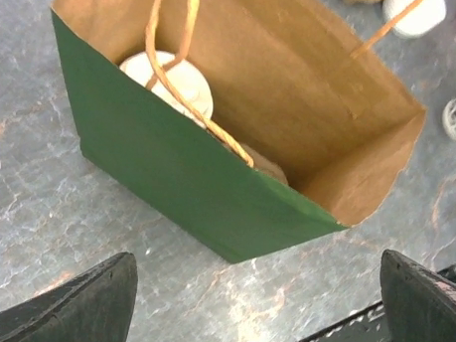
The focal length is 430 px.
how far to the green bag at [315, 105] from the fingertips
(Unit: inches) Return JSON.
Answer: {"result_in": 9.5}
